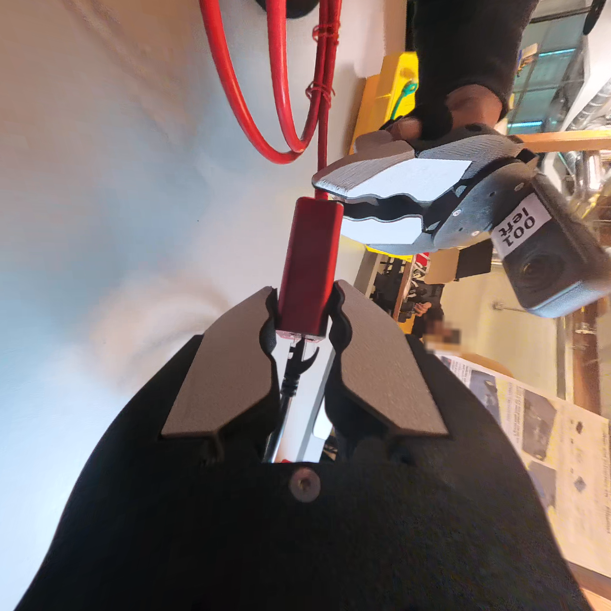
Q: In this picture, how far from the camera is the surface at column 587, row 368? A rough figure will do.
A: Around 128 in.
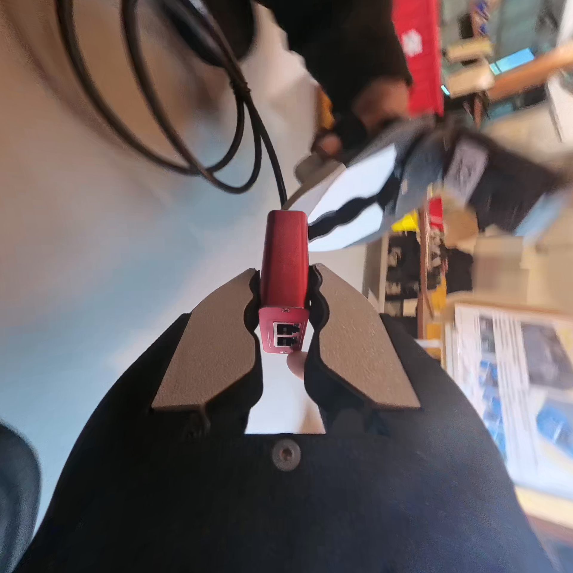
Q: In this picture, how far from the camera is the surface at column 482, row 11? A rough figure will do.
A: Around 100 in.
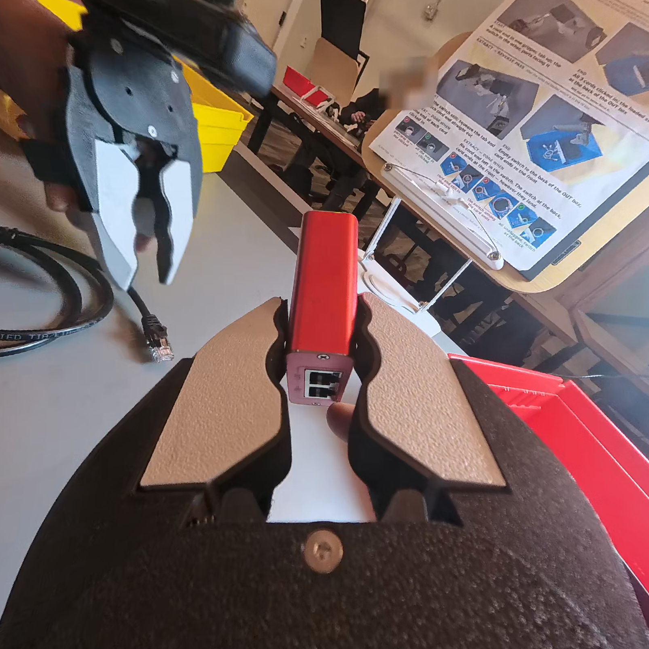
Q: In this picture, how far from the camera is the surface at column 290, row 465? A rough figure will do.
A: Around 3 in.
